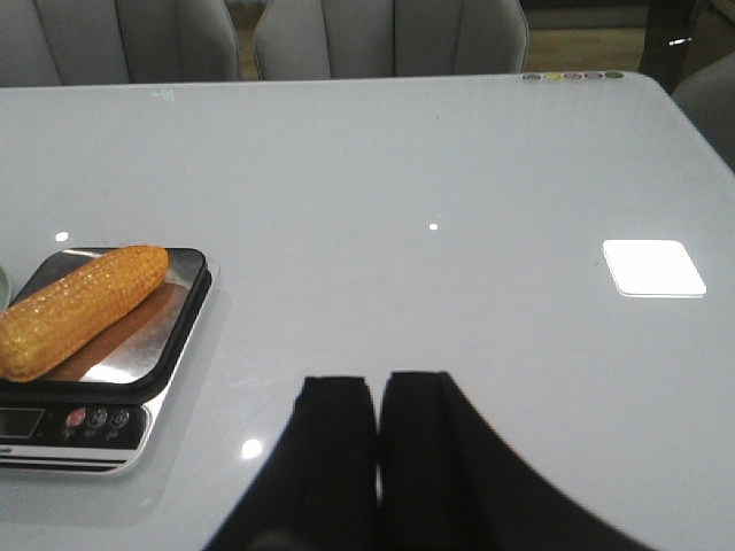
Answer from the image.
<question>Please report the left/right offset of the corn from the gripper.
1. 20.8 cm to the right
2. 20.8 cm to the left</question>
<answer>2</answer>
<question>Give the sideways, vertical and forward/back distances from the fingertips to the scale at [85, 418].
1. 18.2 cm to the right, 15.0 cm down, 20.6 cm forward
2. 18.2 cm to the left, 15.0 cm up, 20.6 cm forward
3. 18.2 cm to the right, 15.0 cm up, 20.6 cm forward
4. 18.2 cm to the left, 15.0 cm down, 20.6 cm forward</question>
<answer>4</answer>
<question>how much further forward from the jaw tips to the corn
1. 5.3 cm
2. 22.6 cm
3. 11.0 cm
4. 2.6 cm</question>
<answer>2</answer>
